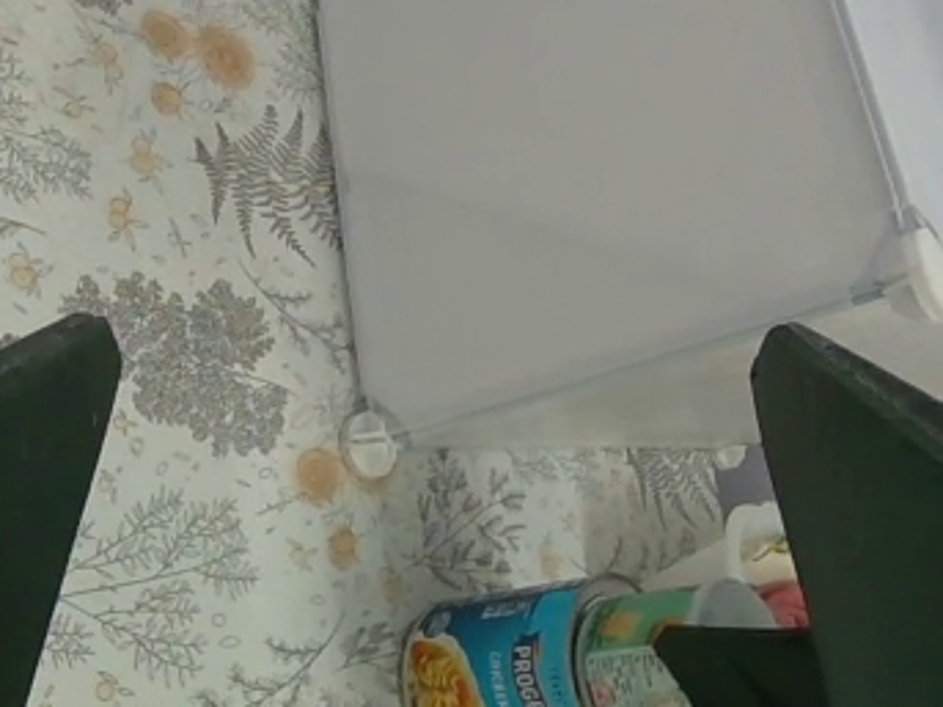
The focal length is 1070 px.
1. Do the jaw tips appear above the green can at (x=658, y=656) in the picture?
yes
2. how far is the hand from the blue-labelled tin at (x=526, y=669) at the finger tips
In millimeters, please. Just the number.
400
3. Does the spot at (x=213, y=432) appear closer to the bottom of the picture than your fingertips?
yes
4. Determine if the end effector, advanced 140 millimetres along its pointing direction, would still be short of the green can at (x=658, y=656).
no
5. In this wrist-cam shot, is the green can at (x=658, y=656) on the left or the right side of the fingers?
right
